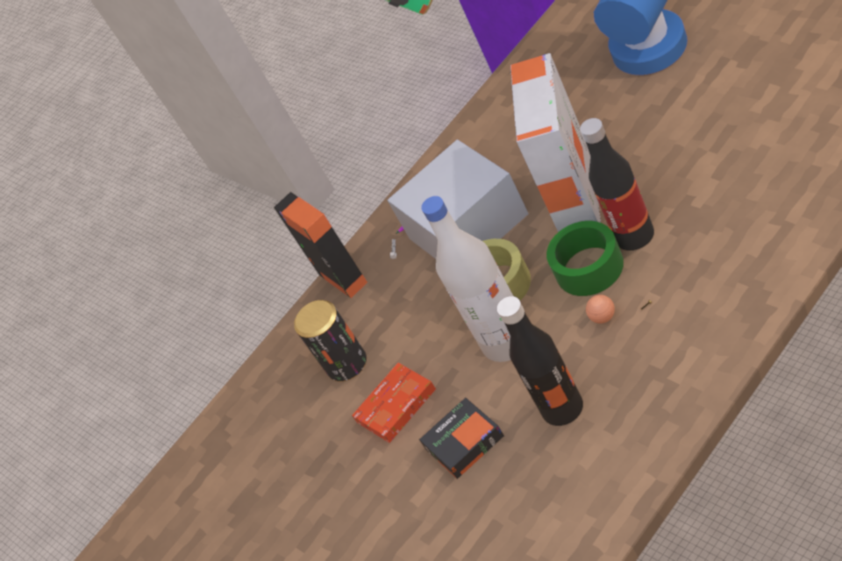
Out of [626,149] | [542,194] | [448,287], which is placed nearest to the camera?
[448,287]

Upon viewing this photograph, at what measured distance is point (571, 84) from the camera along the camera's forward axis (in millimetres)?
2314

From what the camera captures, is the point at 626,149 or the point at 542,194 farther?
the point at 626,149

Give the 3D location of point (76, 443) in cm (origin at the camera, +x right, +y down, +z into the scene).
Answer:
(-83.7, 39.8, 343.8)

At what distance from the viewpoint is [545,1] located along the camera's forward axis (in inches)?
131.05

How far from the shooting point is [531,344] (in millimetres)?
1787

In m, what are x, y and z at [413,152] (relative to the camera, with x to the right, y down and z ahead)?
(-0.019, -0.331, 3.649)

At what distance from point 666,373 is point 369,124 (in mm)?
2020

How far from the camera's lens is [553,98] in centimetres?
197.3

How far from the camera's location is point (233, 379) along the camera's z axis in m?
2.179

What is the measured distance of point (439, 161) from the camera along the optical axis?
2.170 m

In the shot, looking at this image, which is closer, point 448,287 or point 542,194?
point 448,287

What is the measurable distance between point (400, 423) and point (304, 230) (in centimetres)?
32.4

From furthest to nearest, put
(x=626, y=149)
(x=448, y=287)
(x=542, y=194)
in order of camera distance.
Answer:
(x=626, y=149), (x=542, y=194), (x=448, y=287)

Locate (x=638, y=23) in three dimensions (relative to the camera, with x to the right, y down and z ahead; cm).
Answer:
(33.5, -39.7, 218.1)

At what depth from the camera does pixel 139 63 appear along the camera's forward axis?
11.754 feet

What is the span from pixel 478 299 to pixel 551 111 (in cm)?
28.5

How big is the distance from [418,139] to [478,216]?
1593mm

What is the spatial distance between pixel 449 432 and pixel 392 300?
30.4cm

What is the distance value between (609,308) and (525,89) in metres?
0.332

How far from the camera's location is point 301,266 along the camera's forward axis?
11.607ft

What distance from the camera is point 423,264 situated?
218.3 centimetres
